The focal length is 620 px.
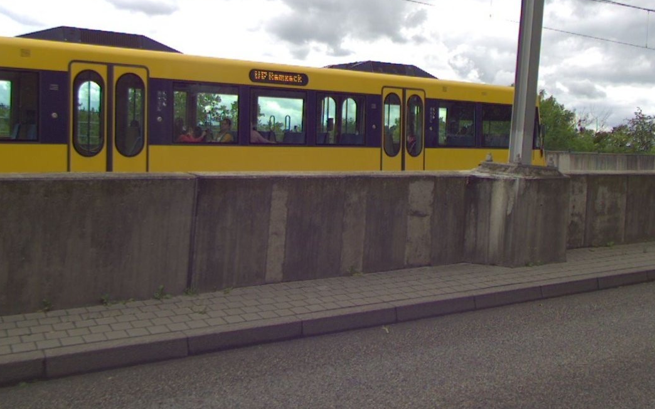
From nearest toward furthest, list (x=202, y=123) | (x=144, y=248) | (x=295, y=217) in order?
(x=144, y=248) → (x=295, y=217) → (x=202, y=123)

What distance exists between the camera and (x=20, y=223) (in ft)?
15.7

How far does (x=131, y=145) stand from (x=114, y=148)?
270 centimetres

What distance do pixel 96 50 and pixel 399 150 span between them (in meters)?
7.60

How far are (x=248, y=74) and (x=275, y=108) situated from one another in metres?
0.91

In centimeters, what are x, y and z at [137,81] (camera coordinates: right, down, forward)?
(-427, -265, 1348)

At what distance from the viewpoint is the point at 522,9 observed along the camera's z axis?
804cm

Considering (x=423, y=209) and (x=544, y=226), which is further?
(x=544, y=226)

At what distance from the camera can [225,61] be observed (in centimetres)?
1211

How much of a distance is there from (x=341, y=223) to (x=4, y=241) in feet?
10.8

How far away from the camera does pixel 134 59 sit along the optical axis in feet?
36.0

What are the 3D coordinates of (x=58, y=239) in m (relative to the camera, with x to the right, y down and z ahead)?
(-2.20, 0.27, 4.95)

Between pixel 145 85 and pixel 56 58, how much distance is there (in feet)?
5.34

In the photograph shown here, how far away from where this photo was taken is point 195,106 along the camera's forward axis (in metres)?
11.8

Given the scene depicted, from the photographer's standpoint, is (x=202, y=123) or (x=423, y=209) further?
(x=202, y=123)

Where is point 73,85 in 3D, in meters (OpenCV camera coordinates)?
(-5.35, -2.40, 12.53)

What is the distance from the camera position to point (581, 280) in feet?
24.2

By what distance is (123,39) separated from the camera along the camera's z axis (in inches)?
441

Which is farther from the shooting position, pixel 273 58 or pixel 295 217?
pixel 273 58

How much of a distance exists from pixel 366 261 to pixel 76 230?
3.14 metres

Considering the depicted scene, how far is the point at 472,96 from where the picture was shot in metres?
16.7

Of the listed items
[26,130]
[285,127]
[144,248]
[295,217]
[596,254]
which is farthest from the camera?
[285,127]

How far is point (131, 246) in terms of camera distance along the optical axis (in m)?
5.33
